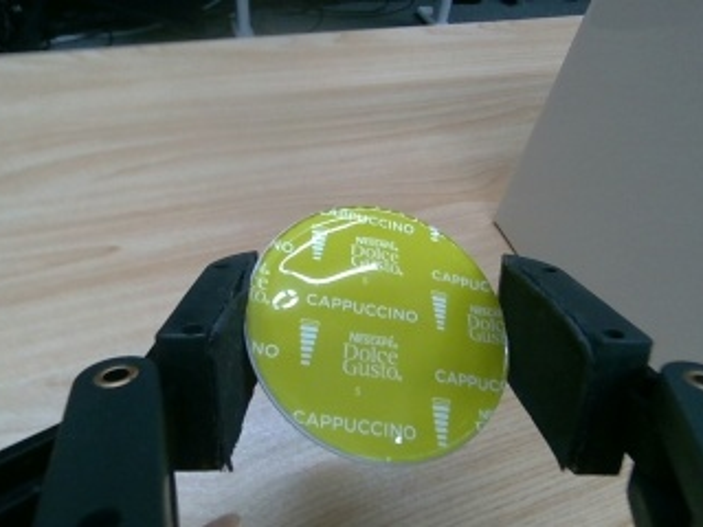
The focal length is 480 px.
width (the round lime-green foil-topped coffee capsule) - 45 millimeters
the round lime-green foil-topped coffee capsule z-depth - 78 millimeters
